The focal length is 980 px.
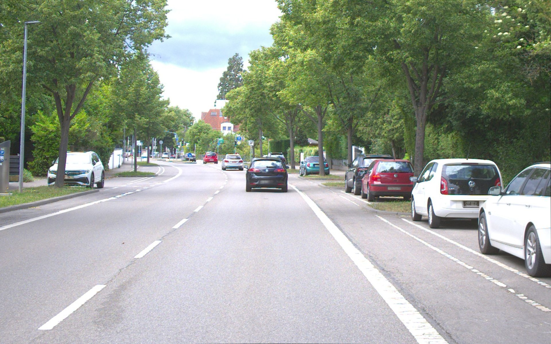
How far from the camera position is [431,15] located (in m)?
23.8

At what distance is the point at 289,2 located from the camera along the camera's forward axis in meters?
27.6

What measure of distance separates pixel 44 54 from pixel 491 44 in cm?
1800

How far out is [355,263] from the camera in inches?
555

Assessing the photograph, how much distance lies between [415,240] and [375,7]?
9.61m

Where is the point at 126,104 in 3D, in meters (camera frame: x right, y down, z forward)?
(-9.99, -4.29, 66.63)

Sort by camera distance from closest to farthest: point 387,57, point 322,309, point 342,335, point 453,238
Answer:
point 342,335
point 322,309
point 453,238
point 387,57

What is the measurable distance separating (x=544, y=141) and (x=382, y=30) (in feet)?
25.0

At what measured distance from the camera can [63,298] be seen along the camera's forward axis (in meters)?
10.4

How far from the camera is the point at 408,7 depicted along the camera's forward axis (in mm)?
25224

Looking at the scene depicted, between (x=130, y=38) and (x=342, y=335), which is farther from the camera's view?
(x=130, y=38)

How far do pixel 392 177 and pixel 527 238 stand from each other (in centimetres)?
1927

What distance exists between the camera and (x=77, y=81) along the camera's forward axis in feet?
118

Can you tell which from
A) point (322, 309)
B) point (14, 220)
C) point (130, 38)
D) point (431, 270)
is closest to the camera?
point (322, 309)

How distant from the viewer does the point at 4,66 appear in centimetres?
3630

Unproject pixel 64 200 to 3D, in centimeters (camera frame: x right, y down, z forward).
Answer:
(-662, 101, 3112)

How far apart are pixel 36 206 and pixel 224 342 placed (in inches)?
804

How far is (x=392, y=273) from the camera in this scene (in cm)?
1307

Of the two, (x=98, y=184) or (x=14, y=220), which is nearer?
(x=14, y=220)

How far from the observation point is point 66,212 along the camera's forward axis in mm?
25464

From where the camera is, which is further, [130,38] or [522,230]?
[130,38]

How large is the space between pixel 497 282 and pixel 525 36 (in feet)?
44.3

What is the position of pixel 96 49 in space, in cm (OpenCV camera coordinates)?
(-632, -423, 3512)
